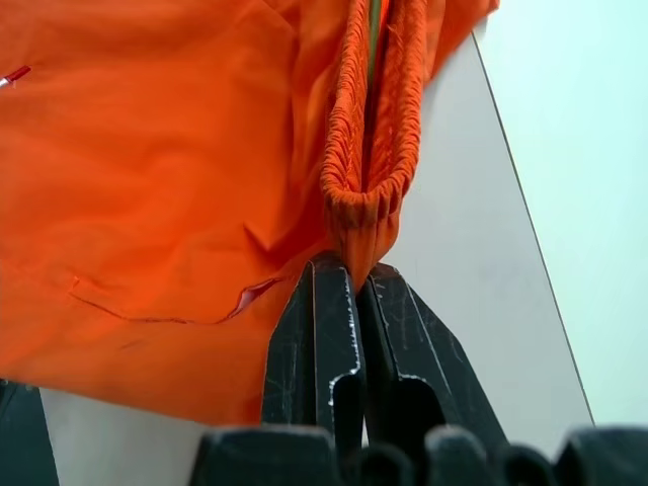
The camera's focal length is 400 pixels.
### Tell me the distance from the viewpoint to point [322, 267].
0.074 m

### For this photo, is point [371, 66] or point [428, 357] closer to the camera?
point [428, 357]

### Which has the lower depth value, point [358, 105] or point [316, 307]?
point [316, 307]

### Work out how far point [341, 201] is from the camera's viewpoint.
0.075 m

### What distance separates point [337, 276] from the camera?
0.072 m

